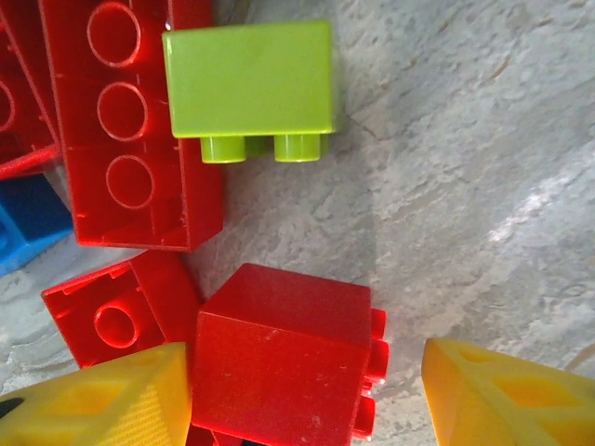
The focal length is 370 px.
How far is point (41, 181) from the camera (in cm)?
11.2
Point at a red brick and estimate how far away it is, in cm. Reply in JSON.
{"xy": [279, 358], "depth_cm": 7.7}
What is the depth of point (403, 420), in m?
0.112
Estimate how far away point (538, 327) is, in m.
0.098
